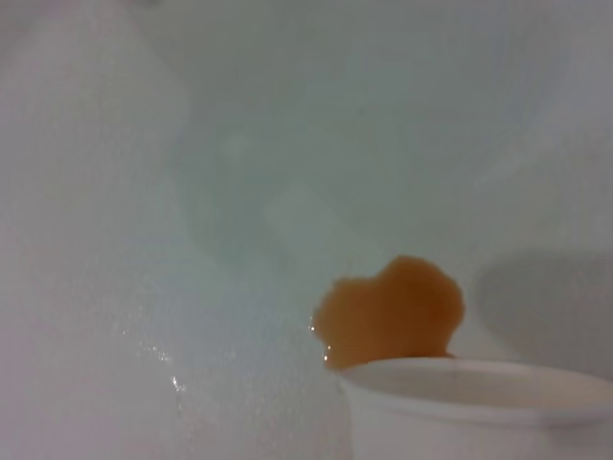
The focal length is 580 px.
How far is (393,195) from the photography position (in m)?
0.22

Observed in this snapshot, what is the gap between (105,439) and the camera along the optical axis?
21.0 cm

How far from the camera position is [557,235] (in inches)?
8.45

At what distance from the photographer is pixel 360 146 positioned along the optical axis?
0.22 meters

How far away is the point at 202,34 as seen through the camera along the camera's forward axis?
22.7 centimetres

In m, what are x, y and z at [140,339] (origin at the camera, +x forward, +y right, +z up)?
(0.214, -0.063, -0.040)

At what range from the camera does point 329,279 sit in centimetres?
21.6

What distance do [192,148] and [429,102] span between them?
9.2 centimetres

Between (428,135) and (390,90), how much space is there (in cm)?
2.3

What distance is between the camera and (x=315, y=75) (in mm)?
223

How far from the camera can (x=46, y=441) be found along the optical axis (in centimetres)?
20.9

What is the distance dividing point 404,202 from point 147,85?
0.355 feet

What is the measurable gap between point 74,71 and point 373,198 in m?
0.12

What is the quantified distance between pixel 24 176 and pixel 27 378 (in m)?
0.07

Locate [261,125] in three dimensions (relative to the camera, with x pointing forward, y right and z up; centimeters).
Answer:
(22.1, -2.0, 4.1)

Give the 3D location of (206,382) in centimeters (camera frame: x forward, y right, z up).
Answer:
(21.2, -3.9, -5.5)

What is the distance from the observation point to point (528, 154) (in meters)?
0.22

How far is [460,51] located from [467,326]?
0.10m
